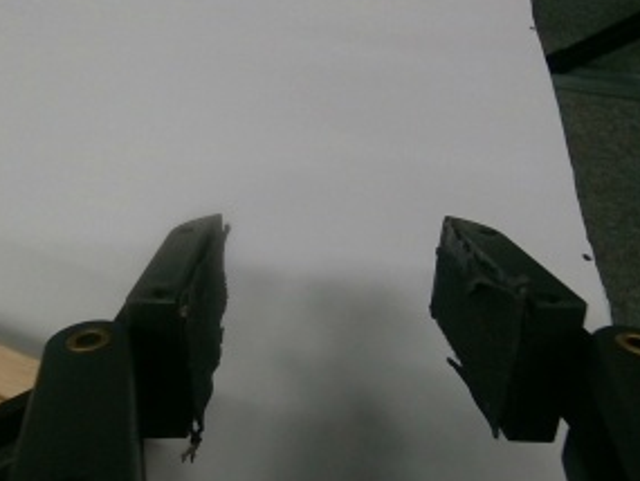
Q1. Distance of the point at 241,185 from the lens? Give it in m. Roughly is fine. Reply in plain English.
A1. It's about 0.17 m away.

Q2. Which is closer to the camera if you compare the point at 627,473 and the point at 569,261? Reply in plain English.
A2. the point at 627,473

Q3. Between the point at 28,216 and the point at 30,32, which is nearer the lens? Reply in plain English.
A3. The point at 28,216.

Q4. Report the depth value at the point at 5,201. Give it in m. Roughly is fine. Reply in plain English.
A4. The point at 5,201 sits about 0.16 m away.

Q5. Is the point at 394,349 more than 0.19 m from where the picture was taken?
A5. No.

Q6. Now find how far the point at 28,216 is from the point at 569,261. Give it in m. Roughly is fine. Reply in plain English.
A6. It comes to 0.18 m.

